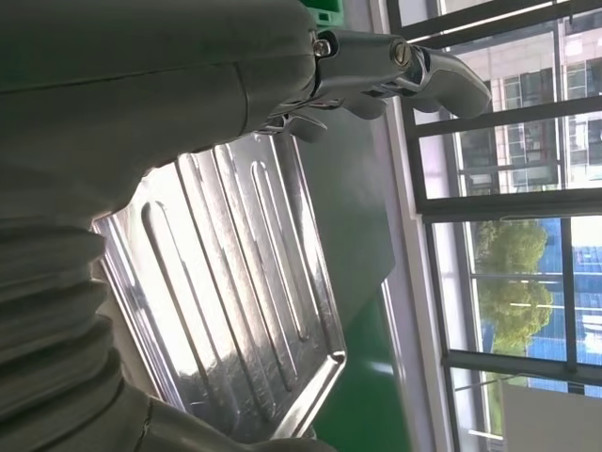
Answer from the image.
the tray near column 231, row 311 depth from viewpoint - 31 cm.
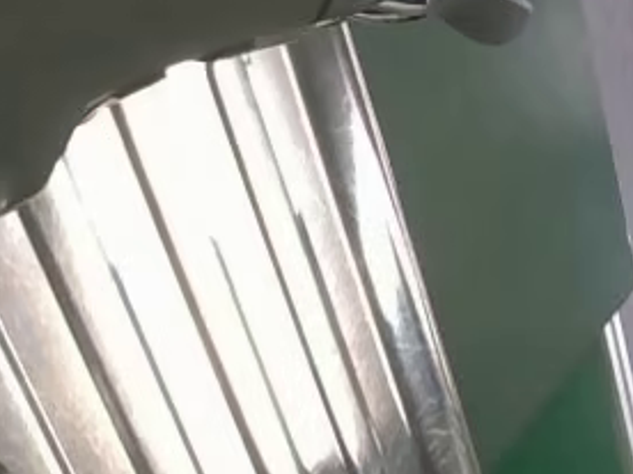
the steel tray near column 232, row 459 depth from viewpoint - 32 cm.
